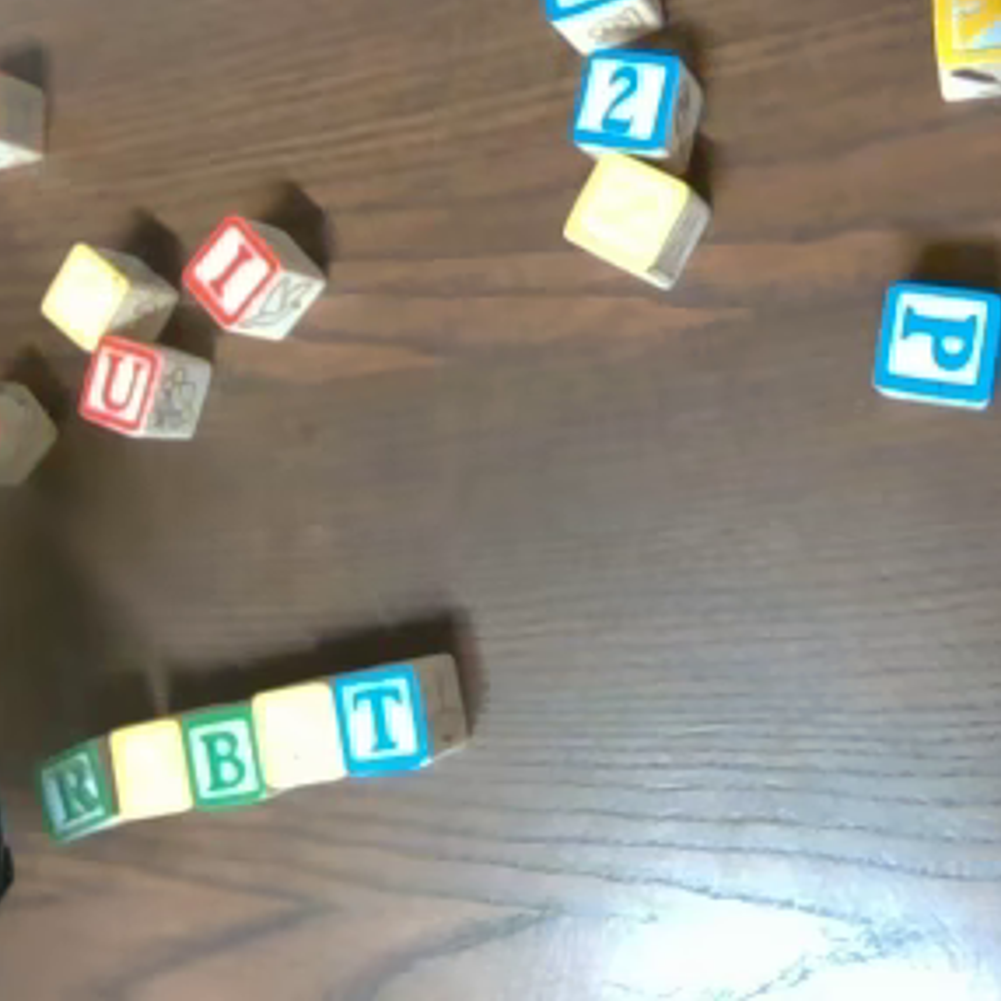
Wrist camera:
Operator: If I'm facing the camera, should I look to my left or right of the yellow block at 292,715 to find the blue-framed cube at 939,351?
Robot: left
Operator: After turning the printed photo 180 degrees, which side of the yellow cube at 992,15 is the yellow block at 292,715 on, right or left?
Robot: right
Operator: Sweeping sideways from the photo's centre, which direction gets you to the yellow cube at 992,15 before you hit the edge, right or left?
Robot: right
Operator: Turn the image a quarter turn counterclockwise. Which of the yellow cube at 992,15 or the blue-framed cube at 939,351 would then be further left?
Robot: the yellow cube
